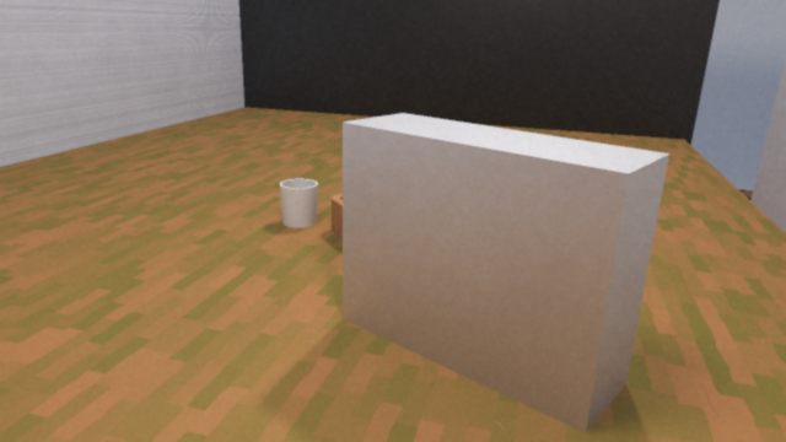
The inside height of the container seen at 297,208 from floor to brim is 3.4 centimetres.
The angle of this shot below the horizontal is 19 deg.
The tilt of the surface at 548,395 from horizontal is 90 deg.
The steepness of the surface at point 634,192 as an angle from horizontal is 90 deg.
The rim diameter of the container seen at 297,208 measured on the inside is 3.1 centimetres.
